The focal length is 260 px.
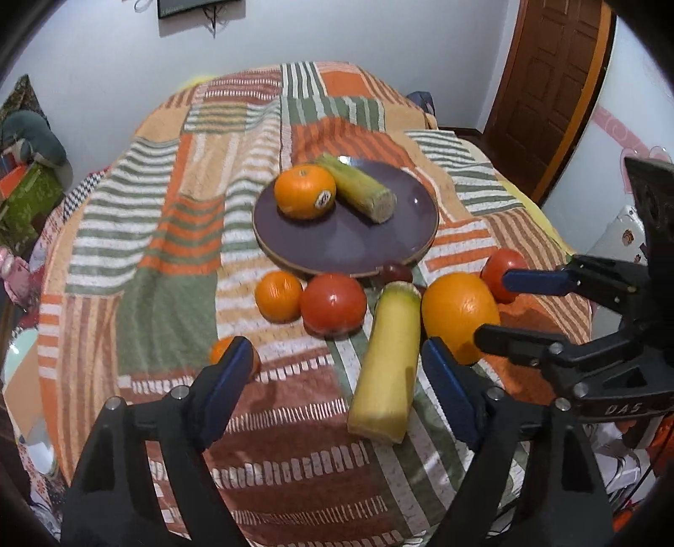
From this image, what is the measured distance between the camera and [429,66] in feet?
4.04

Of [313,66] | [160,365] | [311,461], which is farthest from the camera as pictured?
[313,66]

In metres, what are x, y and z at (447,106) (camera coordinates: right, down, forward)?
(0.839, -1.255, 1.552)

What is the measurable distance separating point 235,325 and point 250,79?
0.58 meters

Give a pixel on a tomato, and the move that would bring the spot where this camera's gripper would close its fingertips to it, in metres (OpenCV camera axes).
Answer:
(333, 305), offset (-0.003, -0.012, 0.039)

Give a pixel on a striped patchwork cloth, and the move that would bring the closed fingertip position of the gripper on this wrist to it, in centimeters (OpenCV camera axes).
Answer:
[169, 261], offset (-16.9, -4.5, 8.9)

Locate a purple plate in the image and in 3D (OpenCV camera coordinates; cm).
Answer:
(350, 248), at (1.2, -2.1, 24.4)

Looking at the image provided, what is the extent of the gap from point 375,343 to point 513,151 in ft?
7.24

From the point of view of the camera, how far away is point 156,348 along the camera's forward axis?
0.16 meters

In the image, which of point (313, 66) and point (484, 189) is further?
point (313, 66)

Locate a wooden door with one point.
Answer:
(556, 84)

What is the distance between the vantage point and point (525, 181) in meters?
1.53

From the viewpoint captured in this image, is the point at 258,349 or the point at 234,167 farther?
the point at 234,167

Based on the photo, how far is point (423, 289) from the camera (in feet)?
0.69

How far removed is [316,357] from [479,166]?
381mm

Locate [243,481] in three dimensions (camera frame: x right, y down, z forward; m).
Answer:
(-0.061, 0.136, 0.117)

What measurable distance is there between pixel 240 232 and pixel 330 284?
0.410 feet

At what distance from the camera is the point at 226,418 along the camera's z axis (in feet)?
0.25

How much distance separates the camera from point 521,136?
1.43 meters

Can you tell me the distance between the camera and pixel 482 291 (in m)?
0.15

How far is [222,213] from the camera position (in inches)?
10.25

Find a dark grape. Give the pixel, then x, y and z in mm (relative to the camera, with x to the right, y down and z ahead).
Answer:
(396, 274), at (44, 2, 193)
